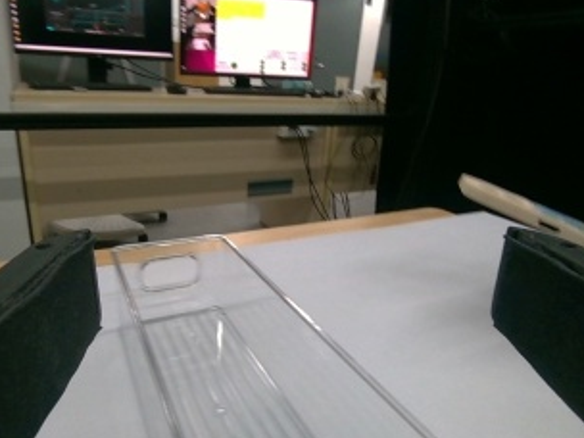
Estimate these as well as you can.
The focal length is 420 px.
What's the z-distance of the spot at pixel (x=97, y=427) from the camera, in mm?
It's roughly 261 millimetres from the lens.
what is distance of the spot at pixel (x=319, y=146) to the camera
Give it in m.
That's 1.81 metres.
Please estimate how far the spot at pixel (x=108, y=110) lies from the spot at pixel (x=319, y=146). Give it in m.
Around 0.87 metres.
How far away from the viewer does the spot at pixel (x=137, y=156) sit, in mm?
1442 millimetres.
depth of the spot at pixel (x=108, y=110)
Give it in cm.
Estimated at 133 centimetres.
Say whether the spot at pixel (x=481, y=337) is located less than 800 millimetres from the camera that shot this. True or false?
True.
